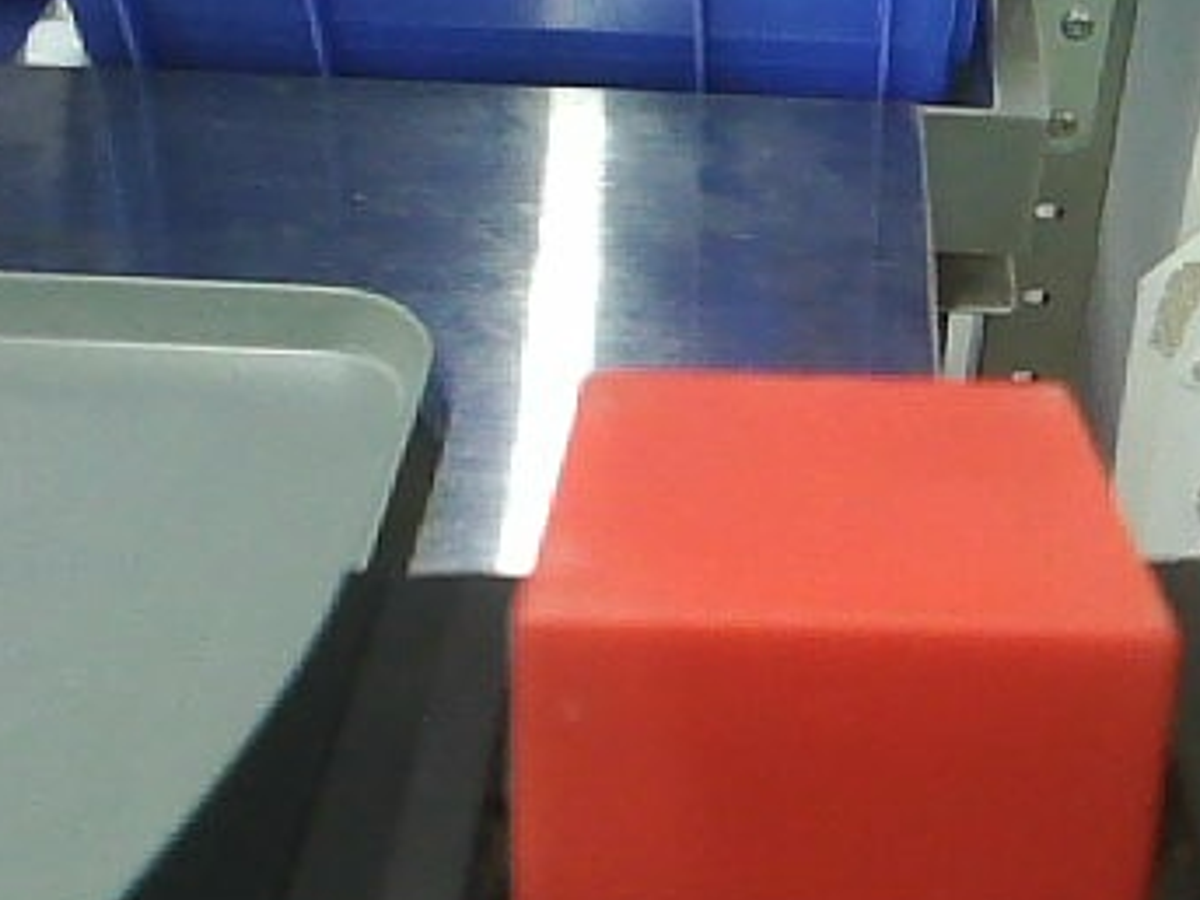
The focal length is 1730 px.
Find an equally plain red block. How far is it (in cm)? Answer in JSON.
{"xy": [834, 761], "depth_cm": 8.3}
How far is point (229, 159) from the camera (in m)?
0.571
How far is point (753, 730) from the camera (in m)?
0.082
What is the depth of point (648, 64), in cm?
61.3
